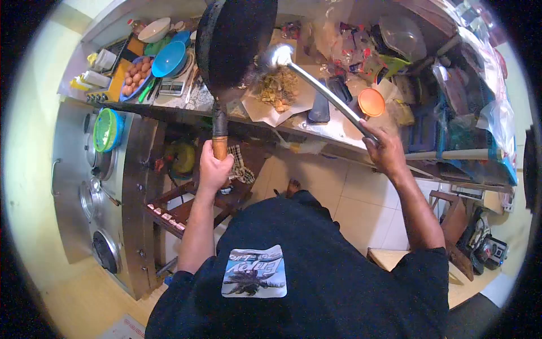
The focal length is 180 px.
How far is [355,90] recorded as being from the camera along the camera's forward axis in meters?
0.54

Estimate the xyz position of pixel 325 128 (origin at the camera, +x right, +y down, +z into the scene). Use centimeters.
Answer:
(18.2, -13.3, 55.7)

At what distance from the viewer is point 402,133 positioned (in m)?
0.50

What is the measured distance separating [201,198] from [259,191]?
99.8 cm

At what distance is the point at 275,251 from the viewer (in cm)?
25.5

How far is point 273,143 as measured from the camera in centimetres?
136.9

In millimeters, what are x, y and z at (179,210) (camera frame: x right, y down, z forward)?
(-418, 188, 698)

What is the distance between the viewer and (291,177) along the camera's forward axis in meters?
1.37

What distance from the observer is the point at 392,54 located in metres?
0.37

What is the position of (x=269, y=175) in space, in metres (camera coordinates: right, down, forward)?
(-0.012, 0.050, 1.378)

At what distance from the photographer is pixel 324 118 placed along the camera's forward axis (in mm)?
542

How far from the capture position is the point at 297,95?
53.9cm

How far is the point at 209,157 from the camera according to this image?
386 mm
